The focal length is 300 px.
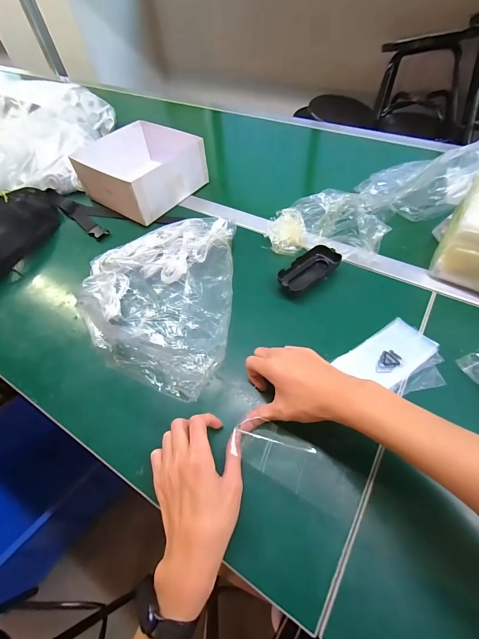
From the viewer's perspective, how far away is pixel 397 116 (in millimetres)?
1378

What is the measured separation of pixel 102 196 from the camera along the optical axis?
63.4 cm

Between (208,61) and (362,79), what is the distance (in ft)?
3.256

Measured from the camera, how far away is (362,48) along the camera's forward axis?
1828 millimetres

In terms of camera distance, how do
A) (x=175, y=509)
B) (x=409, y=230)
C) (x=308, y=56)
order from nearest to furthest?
(x=175, y=509) → (x=409, y=230) → (x=308, y=56)

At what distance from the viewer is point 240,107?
207.8 cm

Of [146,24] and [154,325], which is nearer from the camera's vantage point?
[154,325]

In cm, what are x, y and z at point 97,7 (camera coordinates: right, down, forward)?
(-68.8, -150.5, 144.2)

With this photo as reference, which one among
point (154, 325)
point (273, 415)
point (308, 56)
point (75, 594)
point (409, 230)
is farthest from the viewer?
point (308, 56)

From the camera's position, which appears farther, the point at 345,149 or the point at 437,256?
the point at 345,149

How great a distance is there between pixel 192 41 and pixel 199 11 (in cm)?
13.6

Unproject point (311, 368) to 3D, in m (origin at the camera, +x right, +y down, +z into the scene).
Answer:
(0.078, 0.053, 0.323)

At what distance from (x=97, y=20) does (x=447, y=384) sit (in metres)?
2.131

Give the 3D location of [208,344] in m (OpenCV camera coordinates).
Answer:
(-0.045, 0.036, 0.435)

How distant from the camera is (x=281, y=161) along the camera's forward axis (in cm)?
201.7

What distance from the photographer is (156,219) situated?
61.0 centimetres

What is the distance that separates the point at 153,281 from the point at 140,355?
0.475 ft

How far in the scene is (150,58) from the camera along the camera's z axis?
1726mm

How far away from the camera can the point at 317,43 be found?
1844mm

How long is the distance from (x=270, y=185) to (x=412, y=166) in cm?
171.5

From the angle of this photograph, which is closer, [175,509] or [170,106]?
[175,509]

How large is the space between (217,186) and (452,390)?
7.173 ft

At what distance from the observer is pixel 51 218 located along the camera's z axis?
653mm
